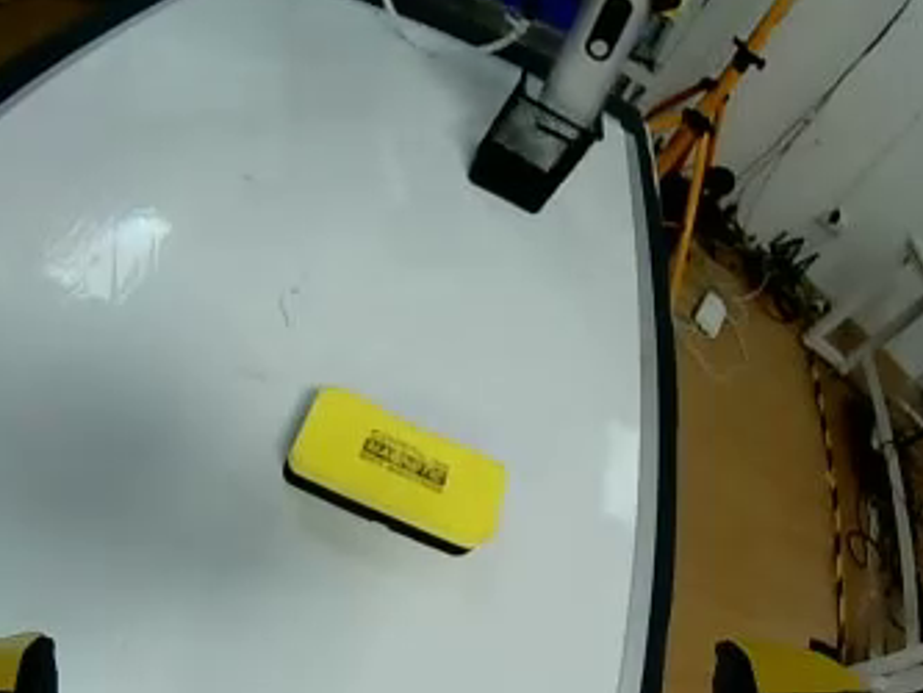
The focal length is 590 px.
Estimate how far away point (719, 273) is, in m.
2.097
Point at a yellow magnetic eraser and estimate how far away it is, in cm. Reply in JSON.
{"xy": [361, 458], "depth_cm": 28.9}
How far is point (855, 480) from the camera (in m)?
1.771
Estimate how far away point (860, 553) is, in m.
1.592
